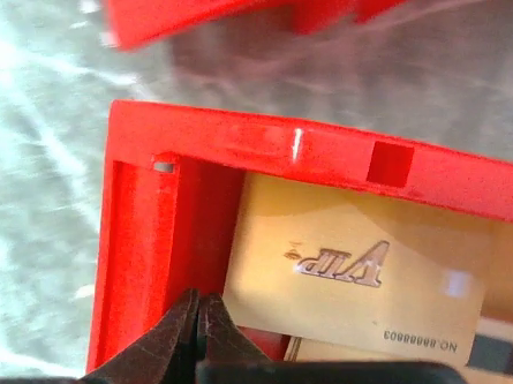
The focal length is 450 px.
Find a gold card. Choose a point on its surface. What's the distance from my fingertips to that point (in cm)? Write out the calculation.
Where the fingertips would meet: pixel (209, 294), depth ≈ 14.9 cm
Gold card: pixel (349, 269), depth ≈ 13.8 cm
Forward = object depth - fingertip depth = 13.8 - 14.9 = -1.1 cm
Right of the fingertips ≈ 4.3 cm
Down from the fingertips ≈ -0.9 cm
Straight-line distance = √(forward² + right² + down²) = √((-1.1)² + 4.3² + (-0.9)²) = 4.5 cm
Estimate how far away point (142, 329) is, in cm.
12.8
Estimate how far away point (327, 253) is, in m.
0.138
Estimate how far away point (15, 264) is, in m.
0.158
